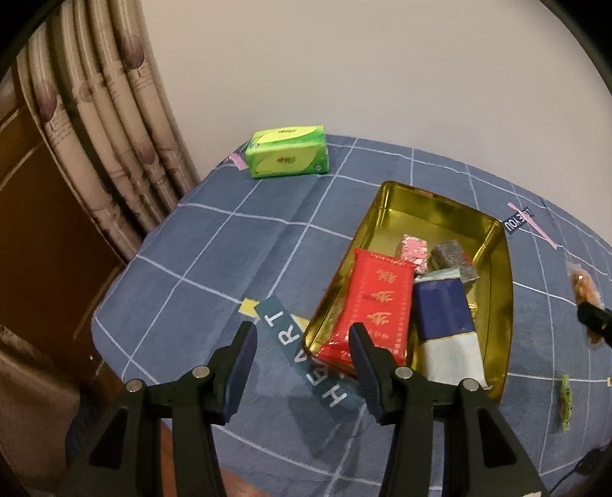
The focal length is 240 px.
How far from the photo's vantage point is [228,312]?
23.9 centimetres

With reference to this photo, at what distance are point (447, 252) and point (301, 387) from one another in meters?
0.206

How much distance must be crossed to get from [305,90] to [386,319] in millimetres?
501

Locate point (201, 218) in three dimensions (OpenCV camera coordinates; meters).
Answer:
(-0.160, -0.073, 0.345)

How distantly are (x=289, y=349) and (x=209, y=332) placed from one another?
0.287 feet

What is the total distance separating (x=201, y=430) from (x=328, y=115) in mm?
559

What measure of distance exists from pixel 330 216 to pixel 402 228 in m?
0.098

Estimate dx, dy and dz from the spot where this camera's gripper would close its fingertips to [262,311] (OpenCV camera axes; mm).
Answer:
(-40, 14, 103)

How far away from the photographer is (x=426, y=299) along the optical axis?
193 mm

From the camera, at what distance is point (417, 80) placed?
0.309m

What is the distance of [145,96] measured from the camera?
468mm

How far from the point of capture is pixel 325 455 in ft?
0.478

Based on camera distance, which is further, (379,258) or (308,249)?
(308,249)

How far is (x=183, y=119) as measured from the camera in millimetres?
597

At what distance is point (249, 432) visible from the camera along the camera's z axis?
162 mm

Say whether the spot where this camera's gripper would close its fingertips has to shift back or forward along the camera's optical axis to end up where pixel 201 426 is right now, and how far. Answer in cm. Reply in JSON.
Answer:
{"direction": "back", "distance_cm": 8.1}

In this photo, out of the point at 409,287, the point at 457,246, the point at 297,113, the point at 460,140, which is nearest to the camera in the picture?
the point at 409,287

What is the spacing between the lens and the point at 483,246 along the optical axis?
0.831 feet

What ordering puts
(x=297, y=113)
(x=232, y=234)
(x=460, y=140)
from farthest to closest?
(x=297, y=113) → (x=460, y=140) → (x=232, y=234)

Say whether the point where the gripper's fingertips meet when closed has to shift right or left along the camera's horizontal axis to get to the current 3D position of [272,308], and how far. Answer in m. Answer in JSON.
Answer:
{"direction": "left", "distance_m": 0.030}

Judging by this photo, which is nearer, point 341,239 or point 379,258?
point 379,258

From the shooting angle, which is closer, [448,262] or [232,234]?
[448,262]

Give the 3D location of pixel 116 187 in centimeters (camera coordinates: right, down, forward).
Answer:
(-56.4, -23.2, 52.3)

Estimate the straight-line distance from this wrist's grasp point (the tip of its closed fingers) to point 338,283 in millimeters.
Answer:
80

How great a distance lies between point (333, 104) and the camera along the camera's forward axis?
0.425 m

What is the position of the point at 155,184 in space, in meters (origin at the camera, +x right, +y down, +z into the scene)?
(-0.500, -0.269, 0.657)

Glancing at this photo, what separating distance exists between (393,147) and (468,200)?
199mm
